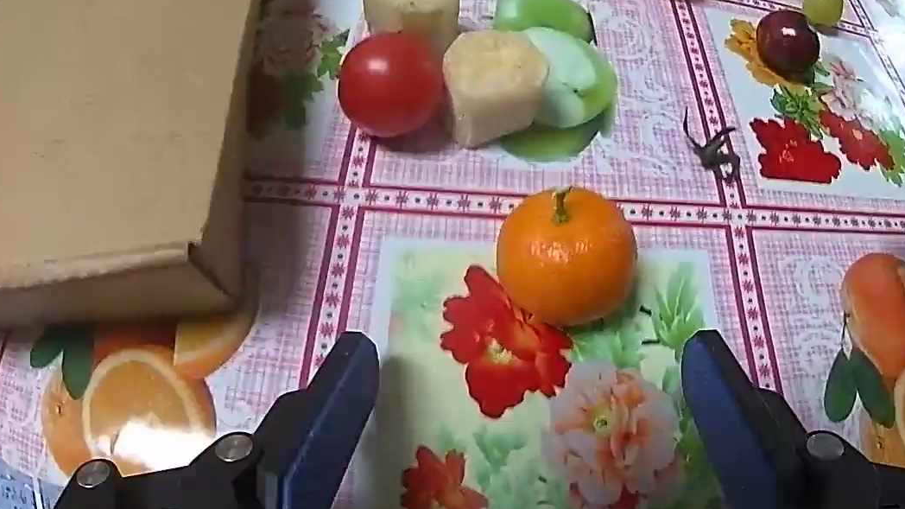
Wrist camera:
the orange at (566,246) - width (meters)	0.03
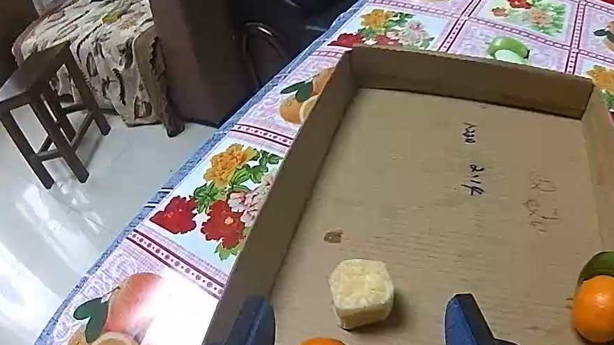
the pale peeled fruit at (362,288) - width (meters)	0.03
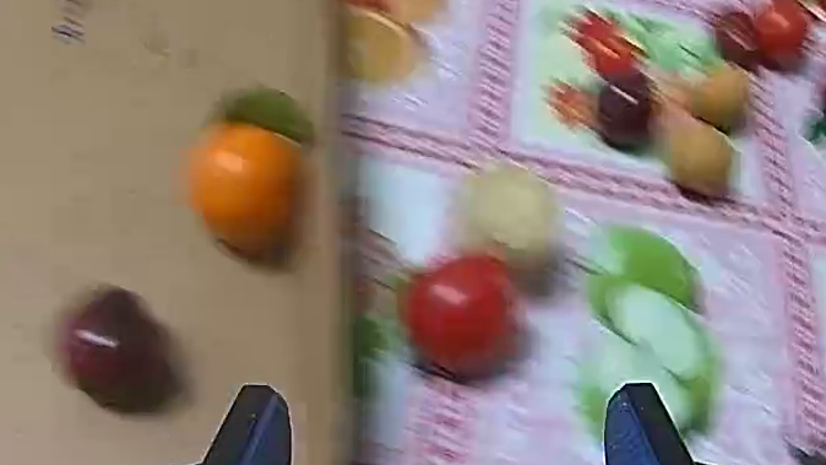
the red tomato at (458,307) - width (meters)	0.03
